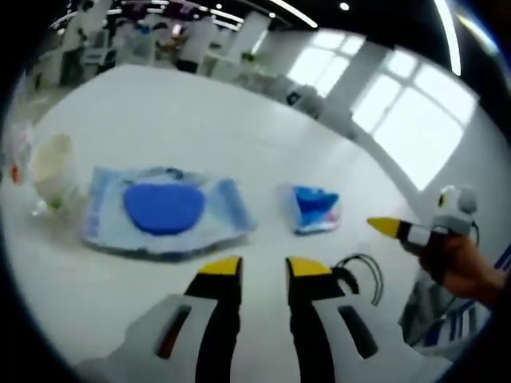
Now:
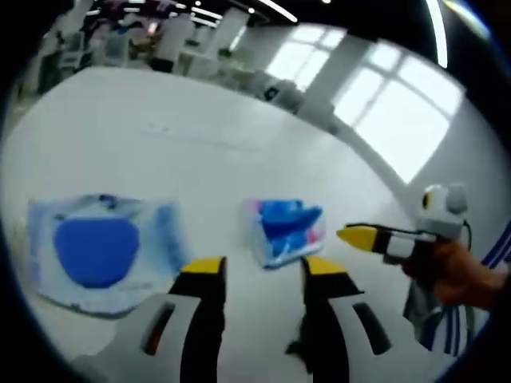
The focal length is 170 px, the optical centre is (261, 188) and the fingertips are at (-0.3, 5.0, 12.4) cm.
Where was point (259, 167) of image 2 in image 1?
[288, 161]
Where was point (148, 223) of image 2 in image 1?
[212, 191]
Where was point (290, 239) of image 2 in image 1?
[314, 216]
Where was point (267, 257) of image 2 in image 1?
[297, 225]
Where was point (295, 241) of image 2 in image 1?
[317, 218]
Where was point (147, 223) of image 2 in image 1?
[211, 191]
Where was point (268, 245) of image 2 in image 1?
[299, 214]
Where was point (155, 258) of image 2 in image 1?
[219, 216]
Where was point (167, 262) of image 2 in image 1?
[228, 219]
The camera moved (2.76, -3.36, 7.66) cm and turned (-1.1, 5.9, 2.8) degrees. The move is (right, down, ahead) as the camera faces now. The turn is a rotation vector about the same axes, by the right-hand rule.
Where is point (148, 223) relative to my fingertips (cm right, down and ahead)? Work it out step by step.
Same point in image 1: (212, 191)
Lens distortion: too large to triangulate
Depth ≈ 15.1 cm
Right of the camera ≈ -12.1 cm
Down from the camera ≈ 3.7 cm
From the fingertips = (right, down, depth) - fingertips = (-12.1, 3.7, 15.1) - (-0.3, 5.0, 12.4) = (-11.8, -1.3, 2.7) cm
Is that point where the fingertips would close? no
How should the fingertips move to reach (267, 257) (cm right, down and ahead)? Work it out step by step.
Same point in image 1: (297, 225)
Lens distortion: too large to triangulate
Depth ≈ 20.2 cm
Right of the camera ≈ 0.7 cm
Down from the camera ≈ 8.7 cm
From the fingertips = (right, down, depth) - fingertips = (0.7, 8.7, 20.2) - (-0.3, 5.0, 12.4) = (1.0, 3.7, 7.8) cm
Is that point where the fingertips would close? no
